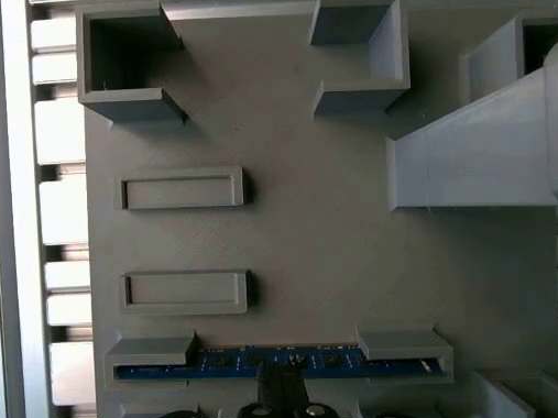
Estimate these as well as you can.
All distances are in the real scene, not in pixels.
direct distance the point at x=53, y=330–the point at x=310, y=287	0.13 m.
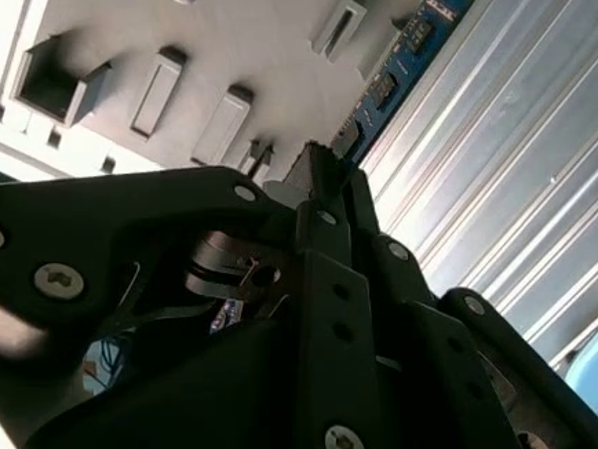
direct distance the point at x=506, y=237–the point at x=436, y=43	0.29 m.
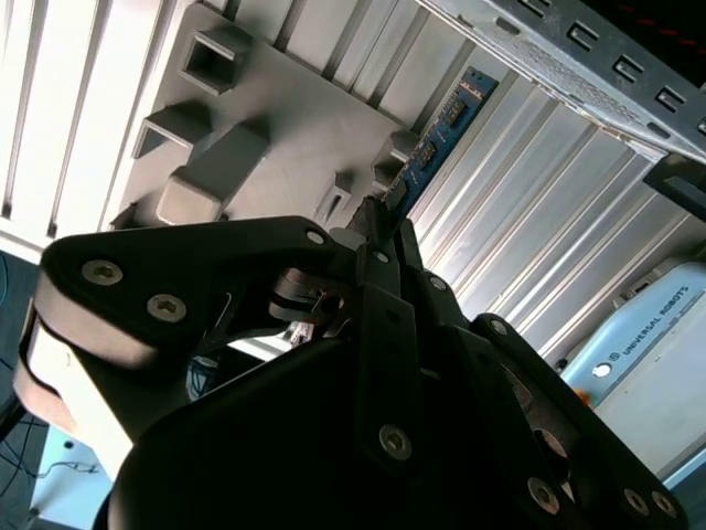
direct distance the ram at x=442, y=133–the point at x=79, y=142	0.33 m.
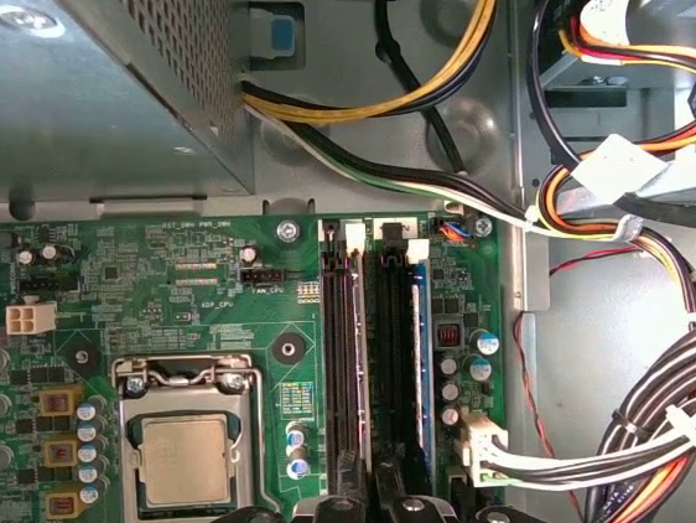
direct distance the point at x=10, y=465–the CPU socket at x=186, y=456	0.07 m.
